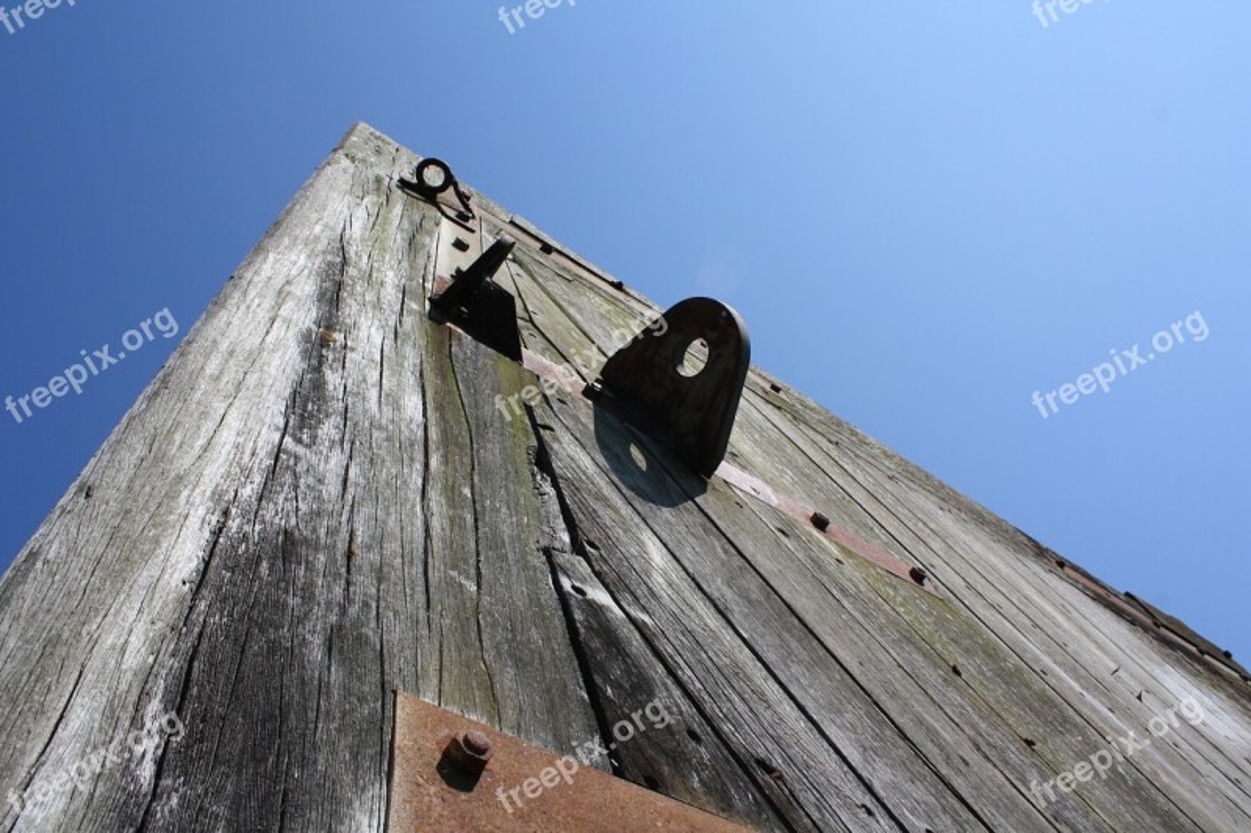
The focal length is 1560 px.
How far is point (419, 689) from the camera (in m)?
0.993
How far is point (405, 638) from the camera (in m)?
1.029
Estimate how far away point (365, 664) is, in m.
0.988
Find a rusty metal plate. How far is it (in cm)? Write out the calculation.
Position in the image: (512, 774)
Edges: (393, 761), (743, 830)
Apparent size = √((743 − 393)² + (830 − 761)²) = 357 px
True size ≈ 22.0 cm
Distance from the camera = focal length × true size ÷ apparent size = 1560 × 22.0 ÷ 357 = 96.1 cm
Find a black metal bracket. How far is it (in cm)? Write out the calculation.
Position in the image: (681, 380)
Edges: (662, 444), (710, 299)
Apparent size = √((710 − 662)² + (444 − 299)²) = 153 px
True size ≈ 16.3 cm
Distance from the camera = focal length × true size ÷ apparent size = 1560 × 16.3 ÷ 153 = 166.2 cm
